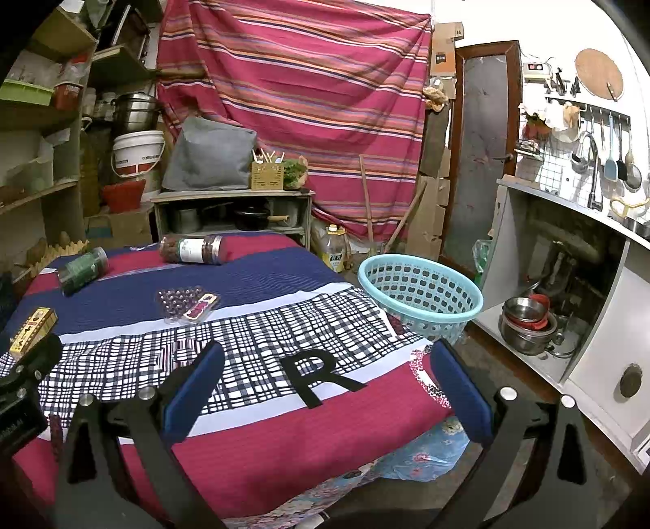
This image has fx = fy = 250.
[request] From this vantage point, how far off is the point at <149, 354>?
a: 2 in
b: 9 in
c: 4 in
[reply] b
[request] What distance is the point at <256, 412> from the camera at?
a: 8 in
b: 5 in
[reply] a
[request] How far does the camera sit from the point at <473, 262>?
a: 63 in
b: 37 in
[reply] a
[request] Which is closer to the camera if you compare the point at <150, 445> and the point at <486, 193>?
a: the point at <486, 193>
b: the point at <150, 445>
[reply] b
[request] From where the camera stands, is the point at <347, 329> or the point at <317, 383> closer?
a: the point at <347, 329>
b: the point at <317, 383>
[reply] b
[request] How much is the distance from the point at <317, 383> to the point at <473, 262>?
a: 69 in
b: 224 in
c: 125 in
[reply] a
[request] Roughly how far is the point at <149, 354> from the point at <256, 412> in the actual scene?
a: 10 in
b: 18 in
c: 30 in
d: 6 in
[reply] d
